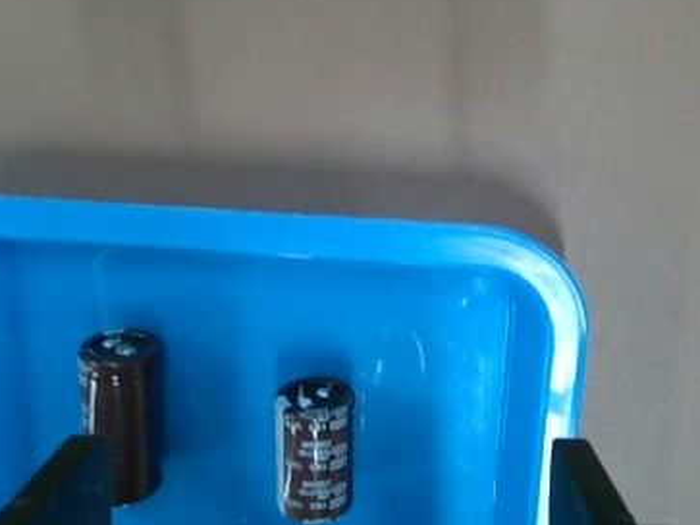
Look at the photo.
Which sideways direction, left or right, would bring the gripper nearer to the dark brown capacitor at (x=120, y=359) as the camera sees it? Left
If this image were spun half a turn, would the gripper appear left of the dark brown capacitor? Yes
